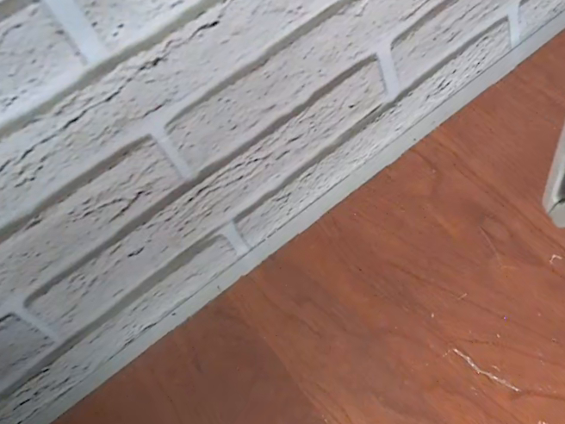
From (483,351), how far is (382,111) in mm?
221

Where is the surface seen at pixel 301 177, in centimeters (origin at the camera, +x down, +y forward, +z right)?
(-2.4, 49.9, 1.9)

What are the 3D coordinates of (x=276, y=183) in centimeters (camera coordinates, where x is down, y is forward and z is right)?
(-1.9, 49.1, 0.0)

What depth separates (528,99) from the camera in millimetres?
475

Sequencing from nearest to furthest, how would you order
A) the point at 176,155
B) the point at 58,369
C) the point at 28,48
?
the point at 28,48 < the point at 176,155 < the point at 58,369

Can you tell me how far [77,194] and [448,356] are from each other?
0.256 meters

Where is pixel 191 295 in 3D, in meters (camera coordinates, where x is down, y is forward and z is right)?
(0.066, 0.506, -0.067)

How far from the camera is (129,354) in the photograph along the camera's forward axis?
498 millimetres

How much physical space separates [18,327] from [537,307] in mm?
349

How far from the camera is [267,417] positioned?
0.399m

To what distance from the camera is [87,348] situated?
1.584 feet

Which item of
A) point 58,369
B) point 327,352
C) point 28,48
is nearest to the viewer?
point 28,48

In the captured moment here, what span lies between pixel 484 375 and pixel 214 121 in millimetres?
247

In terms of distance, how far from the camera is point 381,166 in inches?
19.83

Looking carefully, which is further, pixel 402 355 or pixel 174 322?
pixel 174 322

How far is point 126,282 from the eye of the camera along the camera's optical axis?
472 mm

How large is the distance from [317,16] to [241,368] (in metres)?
0.237

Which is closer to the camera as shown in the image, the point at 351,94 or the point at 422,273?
the point at 422,273

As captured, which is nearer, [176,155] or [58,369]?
[176,155]

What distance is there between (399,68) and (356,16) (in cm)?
6.2

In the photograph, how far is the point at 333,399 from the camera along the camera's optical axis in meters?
0.388

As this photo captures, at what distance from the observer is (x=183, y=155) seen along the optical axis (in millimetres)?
446

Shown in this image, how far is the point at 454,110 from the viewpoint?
1.678ft
